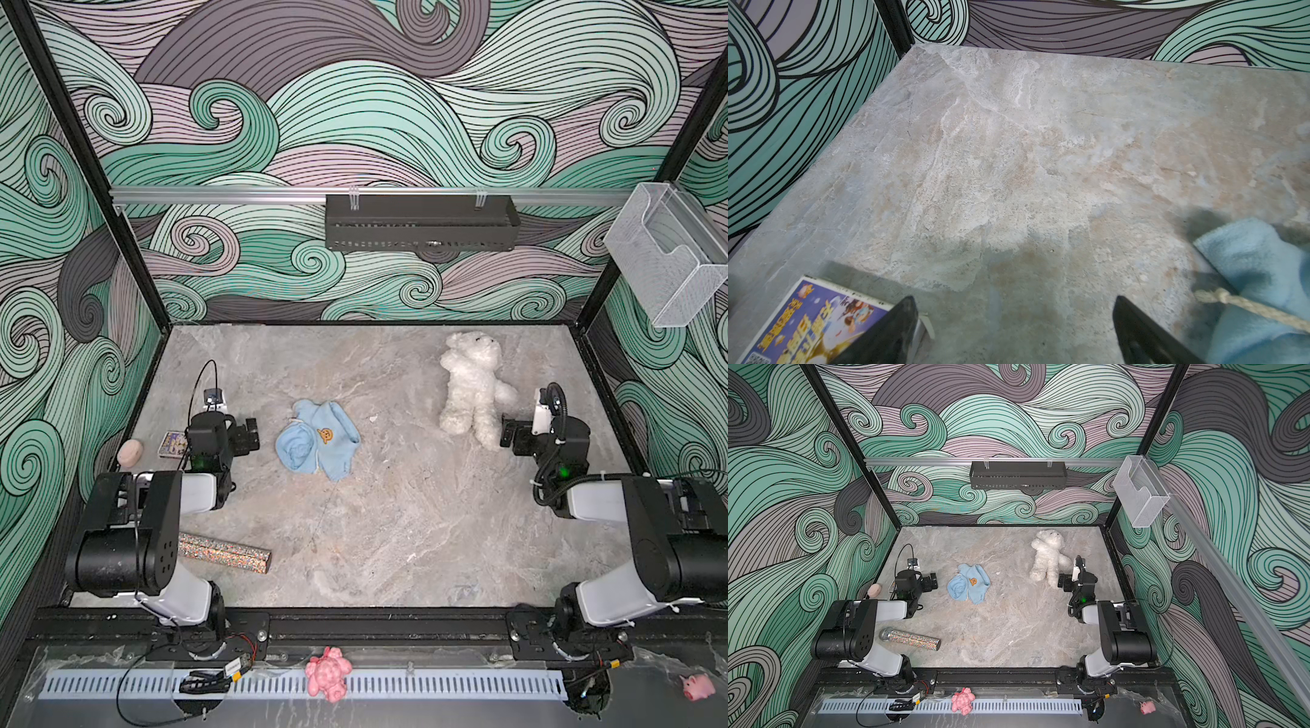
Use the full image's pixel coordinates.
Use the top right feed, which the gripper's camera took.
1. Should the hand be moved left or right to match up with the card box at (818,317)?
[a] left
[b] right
[a] left
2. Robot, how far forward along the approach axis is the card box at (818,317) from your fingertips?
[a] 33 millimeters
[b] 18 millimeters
[b] 18 millimeters
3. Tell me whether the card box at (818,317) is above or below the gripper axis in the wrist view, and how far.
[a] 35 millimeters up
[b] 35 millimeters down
[b] 35 millimeters down
